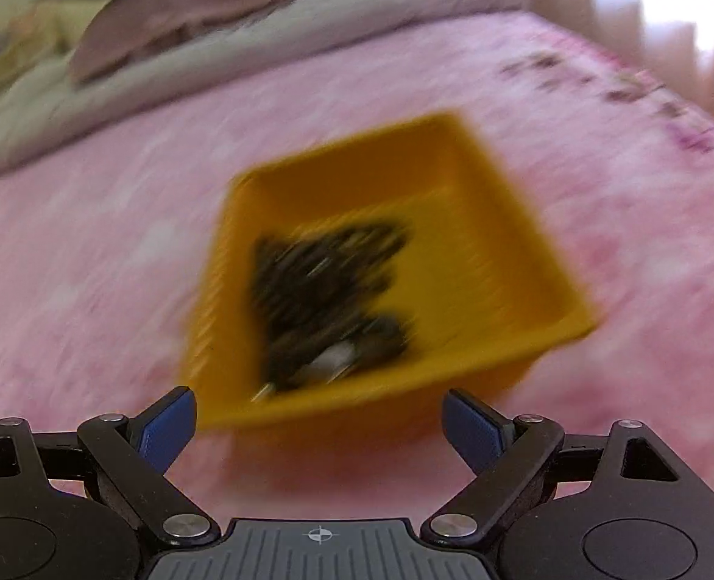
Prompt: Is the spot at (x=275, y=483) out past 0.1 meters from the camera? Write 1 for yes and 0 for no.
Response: 1

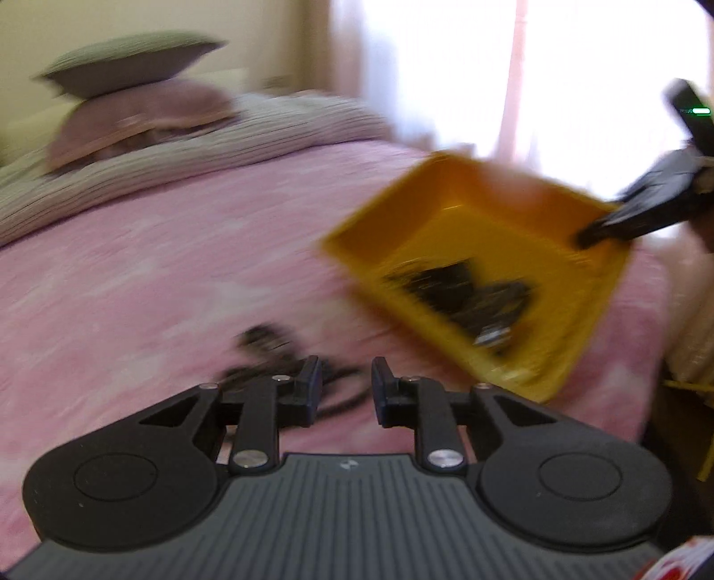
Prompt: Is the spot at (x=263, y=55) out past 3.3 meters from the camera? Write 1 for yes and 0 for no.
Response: 0

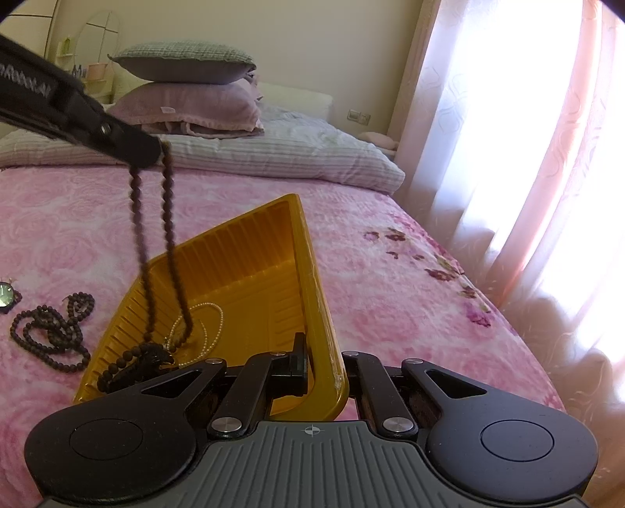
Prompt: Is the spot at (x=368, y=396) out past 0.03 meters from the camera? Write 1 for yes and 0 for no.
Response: 1

